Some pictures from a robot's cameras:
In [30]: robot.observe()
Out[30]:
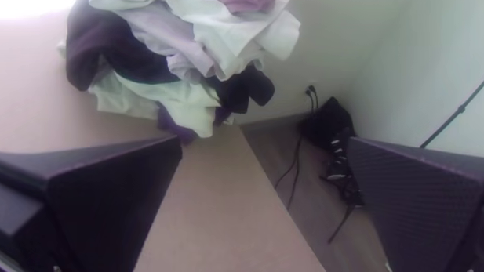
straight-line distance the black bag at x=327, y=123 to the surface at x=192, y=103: 147 cm
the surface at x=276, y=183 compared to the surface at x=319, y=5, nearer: the surface at x=319, y=5
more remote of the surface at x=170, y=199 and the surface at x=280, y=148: the surface at x=280, y=148
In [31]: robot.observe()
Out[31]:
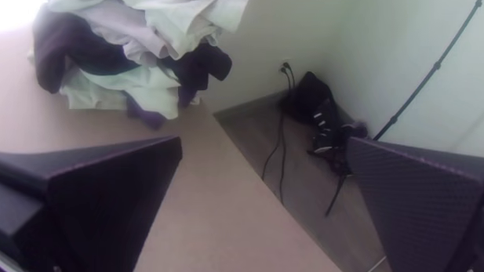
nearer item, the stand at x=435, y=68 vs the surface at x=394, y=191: the surface at x=394, y=191
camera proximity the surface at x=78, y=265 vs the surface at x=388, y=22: the surface at x=78, y=265
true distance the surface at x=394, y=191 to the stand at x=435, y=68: 108 cm
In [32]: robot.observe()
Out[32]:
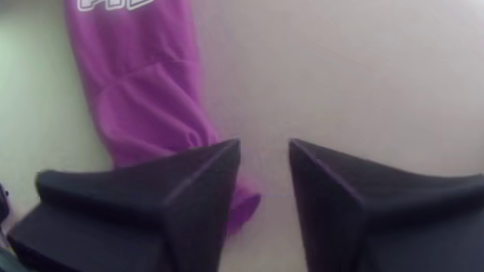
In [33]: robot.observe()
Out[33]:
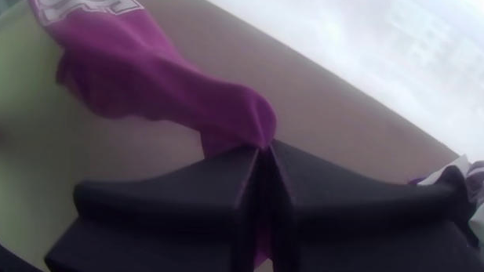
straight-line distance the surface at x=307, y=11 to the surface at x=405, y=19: 23 cm
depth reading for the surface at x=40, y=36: 48 cm
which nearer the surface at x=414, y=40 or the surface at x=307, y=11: the surface at x=414, y=40
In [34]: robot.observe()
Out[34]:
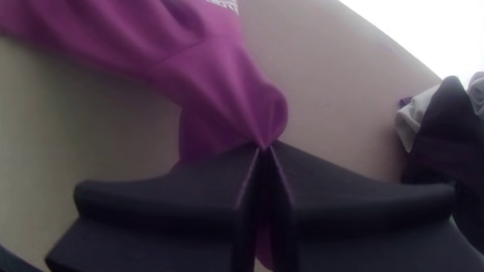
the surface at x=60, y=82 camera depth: 25 cm
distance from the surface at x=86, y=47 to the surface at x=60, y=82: 5 cm
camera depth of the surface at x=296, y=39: 35 cm
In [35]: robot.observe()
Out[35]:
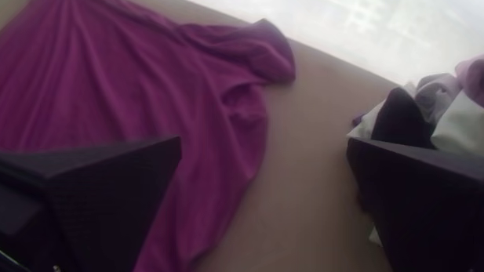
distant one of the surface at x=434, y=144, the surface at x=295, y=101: the surface at x=295, y=101
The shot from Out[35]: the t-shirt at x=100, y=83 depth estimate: 35 cm
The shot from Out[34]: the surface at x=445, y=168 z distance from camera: 21 cm
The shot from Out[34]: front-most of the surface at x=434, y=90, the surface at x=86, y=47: the surface at x=86, y=47
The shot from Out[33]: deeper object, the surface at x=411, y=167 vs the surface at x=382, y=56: the surface at x=382, y=56
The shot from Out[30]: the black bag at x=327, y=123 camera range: 165 cm
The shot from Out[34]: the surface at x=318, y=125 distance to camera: 30 cm
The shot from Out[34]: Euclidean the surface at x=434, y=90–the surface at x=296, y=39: 21 cm
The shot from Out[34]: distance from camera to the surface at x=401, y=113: 30 cm
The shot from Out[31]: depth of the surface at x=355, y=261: 123 cm
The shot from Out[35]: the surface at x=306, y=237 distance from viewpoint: 29 cm
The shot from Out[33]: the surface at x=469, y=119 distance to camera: 46 cm
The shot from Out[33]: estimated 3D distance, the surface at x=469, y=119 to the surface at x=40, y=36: 104 cm
